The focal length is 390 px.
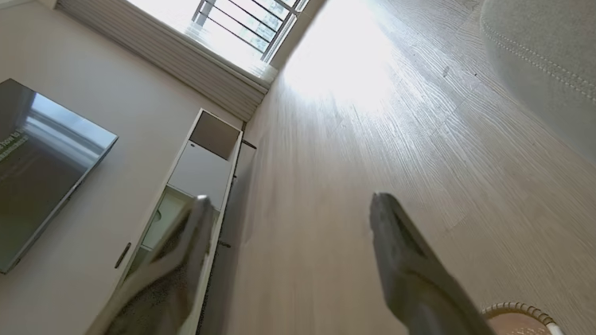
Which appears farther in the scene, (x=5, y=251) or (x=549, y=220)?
(x=5, y=251)

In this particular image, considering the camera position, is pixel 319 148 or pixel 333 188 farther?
pixel 319 148

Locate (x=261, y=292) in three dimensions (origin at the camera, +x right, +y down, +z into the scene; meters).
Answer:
(-0.133, 0.453, 1.458)

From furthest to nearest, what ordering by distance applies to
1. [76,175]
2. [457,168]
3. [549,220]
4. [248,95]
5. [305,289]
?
[248,95] → [76,175] → [305,289] → [457,168] → [549,220]

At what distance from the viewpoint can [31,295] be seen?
151.7cm

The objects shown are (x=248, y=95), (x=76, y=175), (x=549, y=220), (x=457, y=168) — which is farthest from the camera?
(x=248, y=95)

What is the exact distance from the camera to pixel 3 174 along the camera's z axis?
1725mm

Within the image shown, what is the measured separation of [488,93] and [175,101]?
9.011 feet

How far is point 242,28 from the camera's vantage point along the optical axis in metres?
3.52

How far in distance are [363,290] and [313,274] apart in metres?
0.27

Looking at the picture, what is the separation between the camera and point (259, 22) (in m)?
3.50

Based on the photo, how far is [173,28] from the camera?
10.578 feet

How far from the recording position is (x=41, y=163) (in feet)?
6.19

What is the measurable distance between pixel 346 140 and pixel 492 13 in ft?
3.44

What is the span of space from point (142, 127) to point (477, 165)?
237.8 centimetres

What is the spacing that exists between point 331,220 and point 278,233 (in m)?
0.40

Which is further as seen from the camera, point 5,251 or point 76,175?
point 76,175

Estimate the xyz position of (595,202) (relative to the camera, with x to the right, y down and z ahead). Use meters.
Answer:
(0.429, 0.050, 0.576)

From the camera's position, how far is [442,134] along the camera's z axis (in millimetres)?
962

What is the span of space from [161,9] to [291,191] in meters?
2.45

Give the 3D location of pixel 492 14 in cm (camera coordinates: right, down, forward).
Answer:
(20.4, -16.0, 40.5)

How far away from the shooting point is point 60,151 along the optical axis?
6.570 feet

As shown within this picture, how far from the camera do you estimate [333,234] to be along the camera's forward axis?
1202mm
